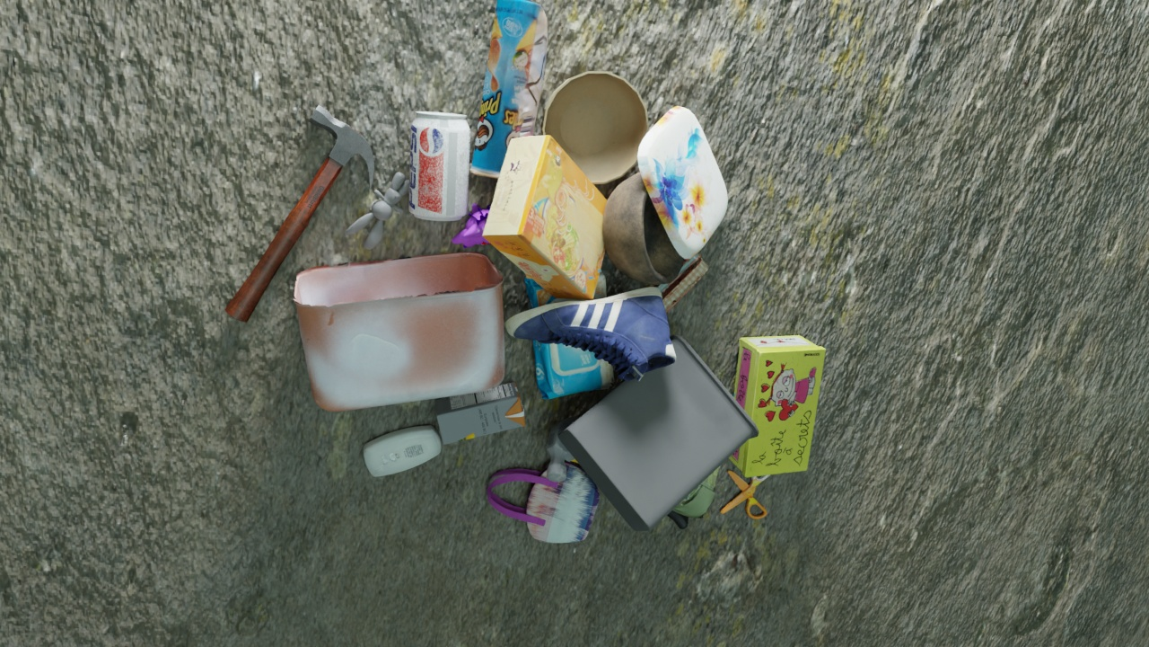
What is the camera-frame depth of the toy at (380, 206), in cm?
111.8
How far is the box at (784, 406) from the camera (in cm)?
135.1
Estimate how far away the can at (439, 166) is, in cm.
109.7
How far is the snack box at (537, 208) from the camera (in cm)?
109.9
